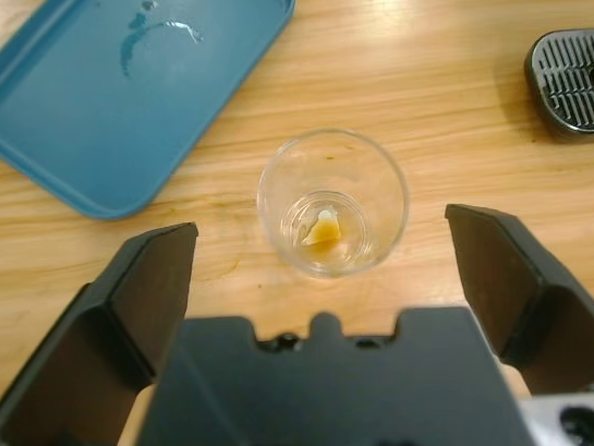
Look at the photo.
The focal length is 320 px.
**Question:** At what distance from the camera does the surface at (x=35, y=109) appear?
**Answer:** 26.4 centimeters

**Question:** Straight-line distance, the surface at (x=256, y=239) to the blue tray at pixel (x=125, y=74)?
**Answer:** 16.7 centimeters

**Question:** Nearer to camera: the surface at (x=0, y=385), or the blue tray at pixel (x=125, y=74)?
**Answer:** the surface at (x=0, y=385)

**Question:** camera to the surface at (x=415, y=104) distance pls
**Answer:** 25.5 centimeters

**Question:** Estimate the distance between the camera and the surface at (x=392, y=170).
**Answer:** 24.2 centimeters

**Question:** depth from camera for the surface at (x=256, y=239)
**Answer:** 23.3 centimeters

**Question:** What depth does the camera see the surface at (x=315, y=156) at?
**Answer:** 24.7 centimeters

